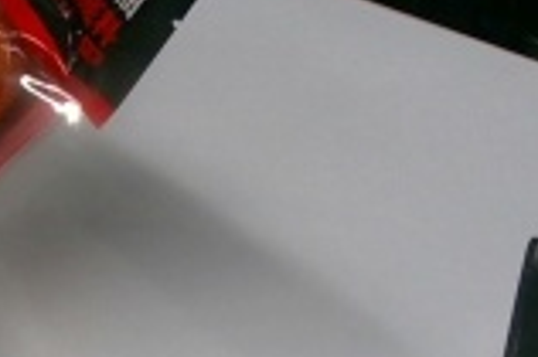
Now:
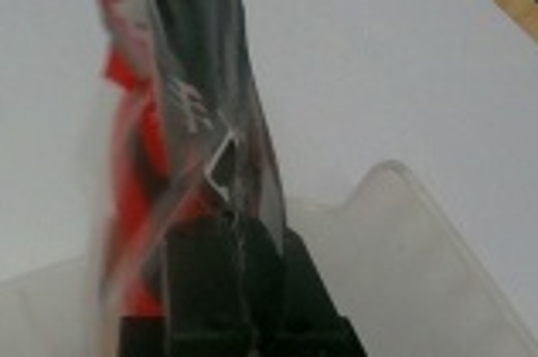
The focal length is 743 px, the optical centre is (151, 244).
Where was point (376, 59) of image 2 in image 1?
out of view
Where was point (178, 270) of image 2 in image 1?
on the gripper
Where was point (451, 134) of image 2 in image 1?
out of view
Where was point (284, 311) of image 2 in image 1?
on the gripper
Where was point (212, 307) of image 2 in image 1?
on the gripper
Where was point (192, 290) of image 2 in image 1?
on the gripper
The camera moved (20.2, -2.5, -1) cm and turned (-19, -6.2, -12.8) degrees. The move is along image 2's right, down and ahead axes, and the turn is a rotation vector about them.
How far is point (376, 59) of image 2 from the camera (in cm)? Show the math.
Match in image 1: out of view, so can't triangulate
Depth by eye ~ 36.9 cm
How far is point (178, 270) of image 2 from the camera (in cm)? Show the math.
Match in image 1: it moves with the camera, so can't triangulate
Depth by eye ~ 9.3 cm
